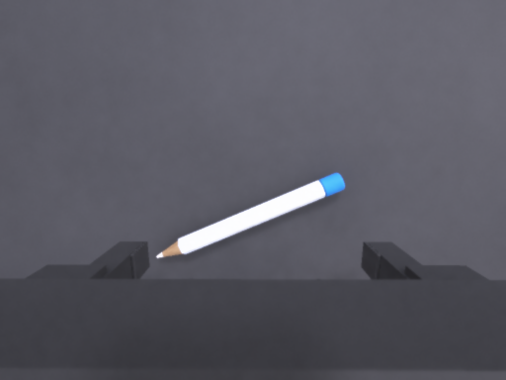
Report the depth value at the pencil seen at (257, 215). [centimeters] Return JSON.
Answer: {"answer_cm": 14.1}
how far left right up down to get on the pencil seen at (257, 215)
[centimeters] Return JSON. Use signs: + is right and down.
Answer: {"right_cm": 0.1, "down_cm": -1.4}
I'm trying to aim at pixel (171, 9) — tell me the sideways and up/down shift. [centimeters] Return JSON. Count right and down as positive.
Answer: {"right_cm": -4.4, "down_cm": -12.3}
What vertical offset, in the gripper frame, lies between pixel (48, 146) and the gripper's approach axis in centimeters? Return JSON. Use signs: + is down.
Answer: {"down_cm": -5.2}
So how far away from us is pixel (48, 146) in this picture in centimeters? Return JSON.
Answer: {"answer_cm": 14.5}
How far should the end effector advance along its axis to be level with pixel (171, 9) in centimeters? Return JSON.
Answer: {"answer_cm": 3.2}
